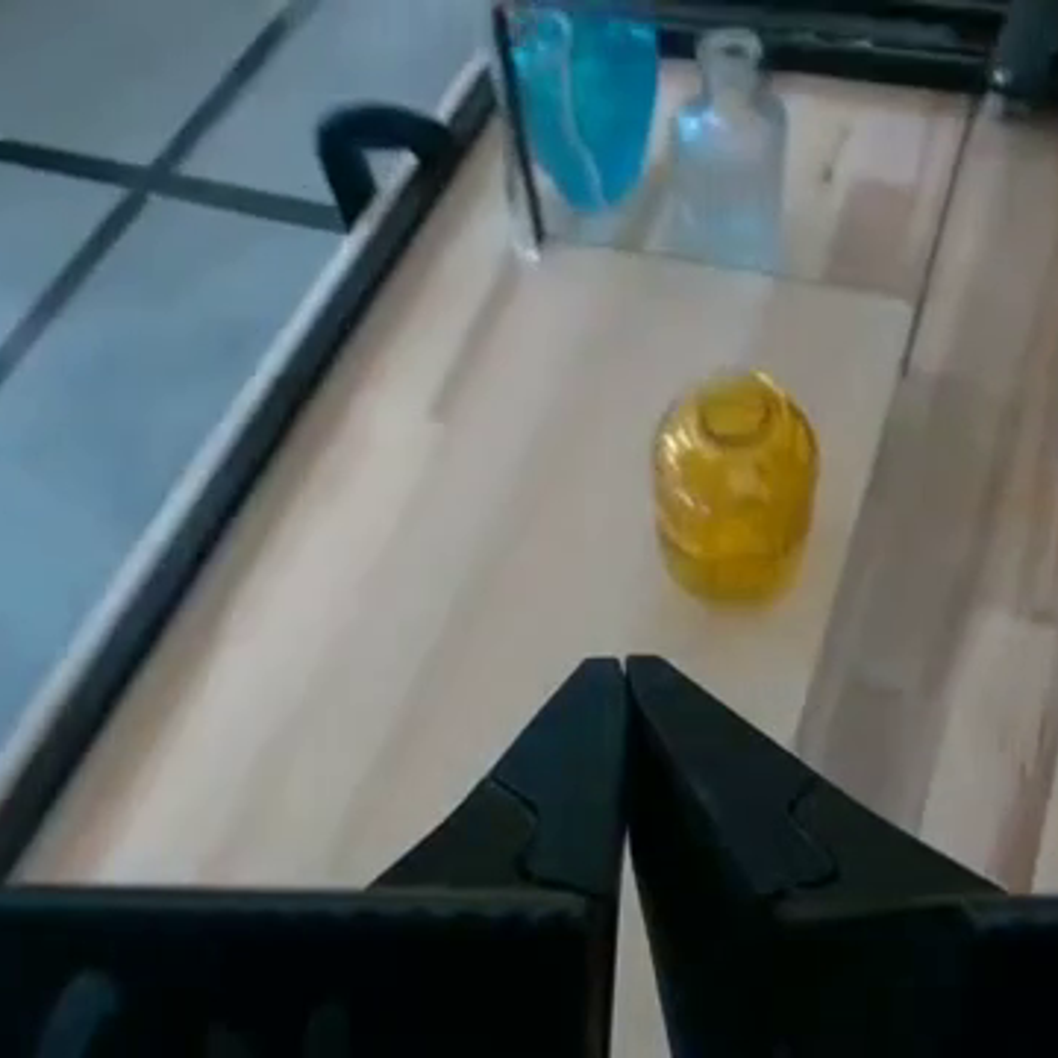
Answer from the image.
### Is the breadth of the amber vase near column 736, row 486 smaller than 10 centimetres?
yes

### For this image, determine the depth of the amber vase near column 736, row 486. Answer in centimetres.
33.8

